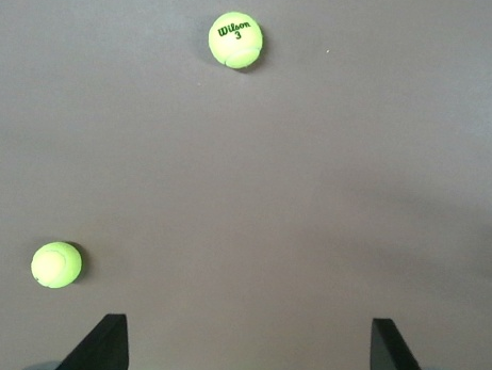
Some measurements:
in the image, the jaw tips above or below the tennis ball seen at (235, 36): below
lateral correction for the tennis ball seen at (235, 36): left
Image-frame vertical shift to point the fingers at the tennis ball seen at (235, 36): up
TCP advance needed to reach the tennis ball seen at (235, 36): 36.1 cm
